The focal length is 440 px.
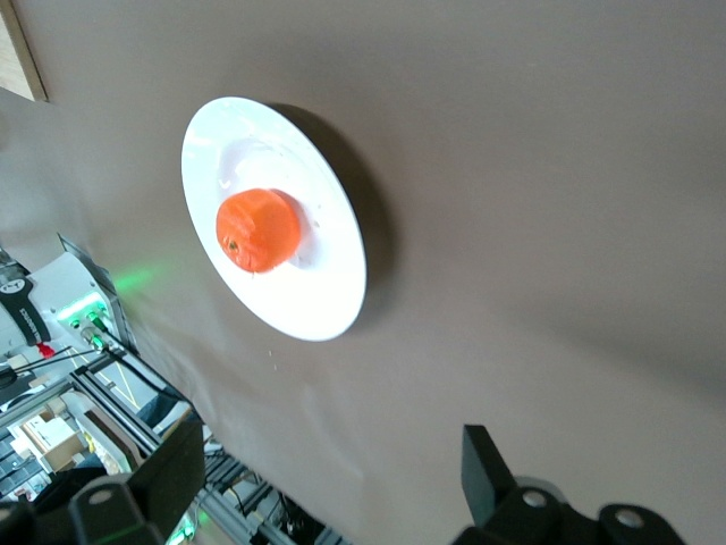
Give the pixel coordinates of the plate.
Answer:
(324, 302)

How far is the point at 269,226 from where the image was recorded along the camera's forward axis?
36.0 centimetres

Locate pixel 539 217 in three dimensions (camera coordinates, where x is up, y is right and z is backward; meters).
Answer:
(0.034, 0.103, -0.260)

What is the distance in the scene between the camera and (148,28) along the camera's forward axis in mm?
401

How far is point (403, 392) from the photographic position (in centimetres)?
42.0

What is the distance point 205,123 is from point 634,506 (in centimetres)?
37.3

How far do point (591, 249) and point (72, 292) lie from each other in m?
0.886

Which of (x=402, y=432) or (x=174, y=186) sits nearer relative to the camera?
(x=402, y=432)

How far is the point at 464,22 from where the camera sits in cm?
23.5

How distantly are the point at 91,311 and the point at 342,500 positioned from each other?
0.595 metres

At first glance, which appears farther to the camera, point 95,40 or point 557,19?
point 95,40

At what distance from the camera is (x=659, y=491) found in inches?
11.60

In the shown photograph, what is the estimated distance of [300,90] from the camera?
12.93 inches

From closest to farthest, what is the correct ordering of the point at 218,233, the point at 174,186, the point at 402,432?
the point at 218,233 < the point at 402,432 < the point at 174,186

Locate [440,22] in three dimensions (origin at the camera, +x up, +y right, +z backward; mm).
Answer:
(141, 42, -243)

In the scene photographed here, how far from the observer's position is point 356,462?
543 millimetres

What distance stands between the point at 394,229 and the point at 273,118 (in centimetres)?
11.8

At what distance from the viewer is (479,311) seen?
31.9 cm
